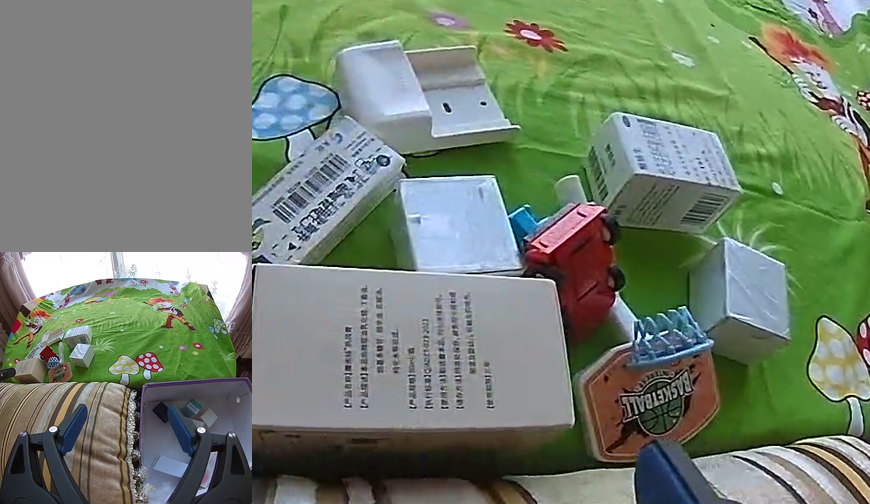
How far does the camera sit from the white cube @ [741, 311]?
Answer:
24.1 centimetres
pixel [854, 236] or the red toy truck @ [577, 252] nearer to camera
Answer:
The red toy truck @ [577, 252]
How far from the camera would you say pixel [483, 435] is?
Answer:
15.3 centimetres
